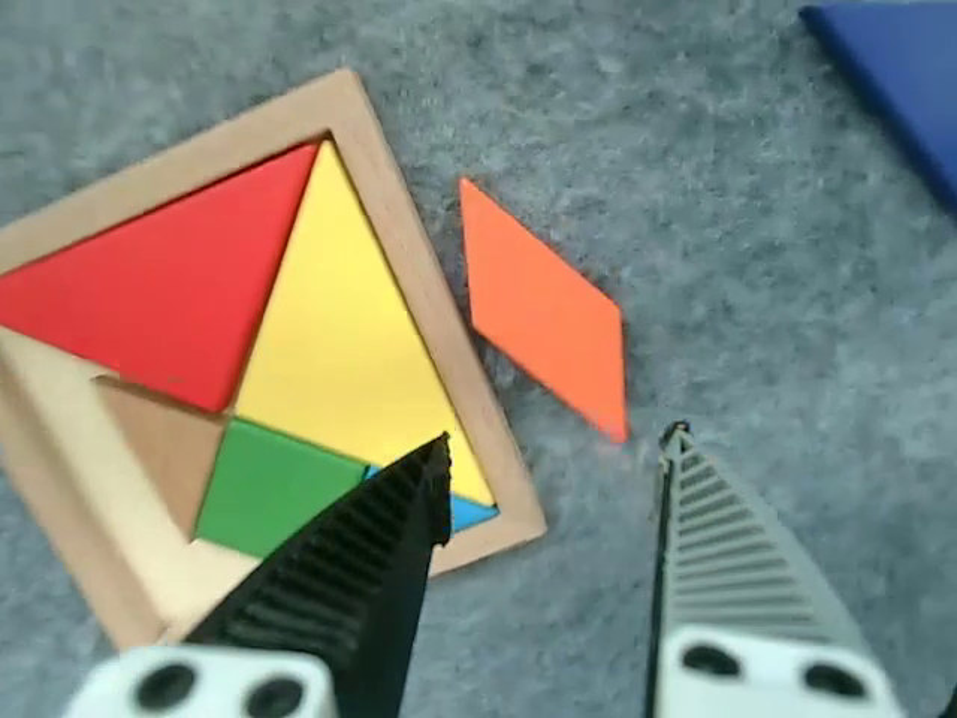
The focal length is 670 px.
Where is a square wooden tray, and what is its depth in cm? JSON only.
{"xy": [441, 331], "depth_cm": 15.9}
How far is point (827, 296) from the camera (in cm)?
16.3
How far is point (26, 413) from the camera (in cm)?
17.1
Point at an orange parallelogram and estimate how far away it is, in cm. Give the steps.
Position in the image: (546, 307)
Edge pixels: (506, 354), (576, 270)
Size in pixels = sqrt((576 - 506)**2 + (354 - 270)**2) = 109 px
Real size ~ 2.6 cm
Depth = focal length * real size / size in pixels = 670 * 2.6 / 109 = 16.0 cm
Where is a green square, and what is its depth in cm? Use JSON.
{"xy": [277, 485], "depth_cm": 16.7}
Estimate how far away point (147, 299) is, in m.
0.157
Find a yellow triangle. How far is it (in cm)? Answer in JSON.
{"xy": [346, 337], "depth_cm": 15.9}
